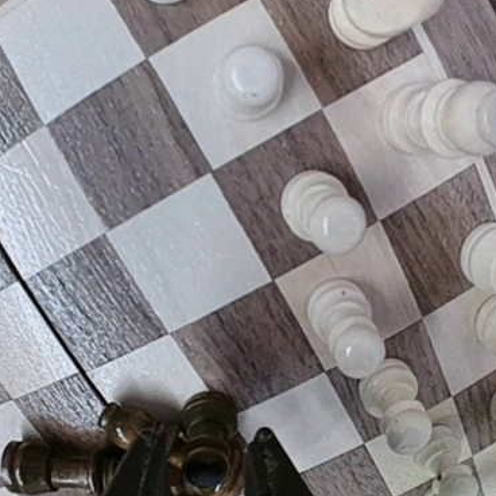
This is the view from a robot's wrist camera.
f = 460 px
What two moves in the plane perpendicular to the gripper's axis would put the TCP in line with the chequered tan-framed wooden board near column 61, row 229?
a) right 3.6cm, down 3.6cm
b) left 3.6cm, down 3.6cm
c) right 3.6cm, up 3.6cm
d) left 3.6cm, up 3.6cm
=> d
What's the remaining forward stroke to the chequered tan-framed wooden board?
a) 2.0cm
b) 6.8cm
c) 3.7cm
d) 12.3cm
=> c
